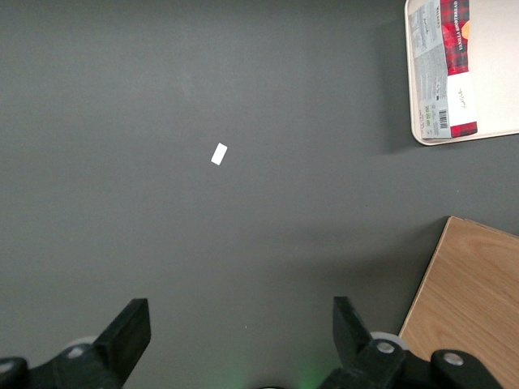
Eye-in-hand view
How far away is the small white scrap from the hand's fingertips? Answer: about 44.2 cm
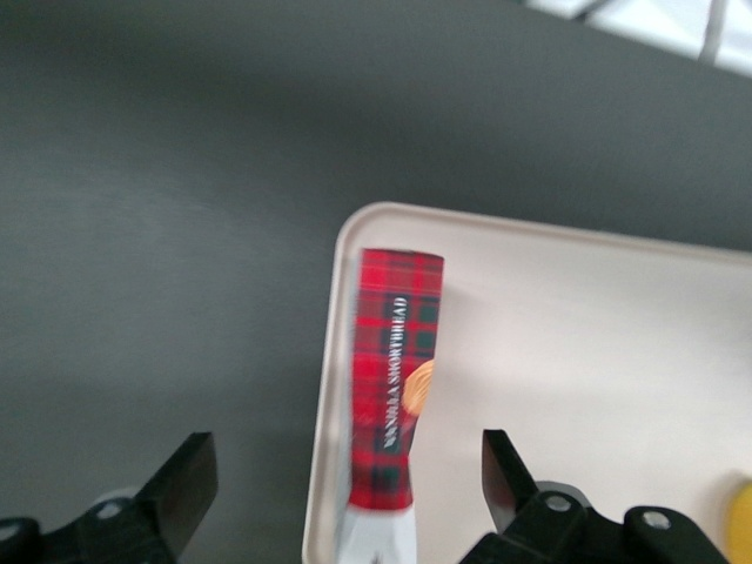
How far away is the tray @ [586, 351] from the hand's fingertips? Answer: about 23.7 cm
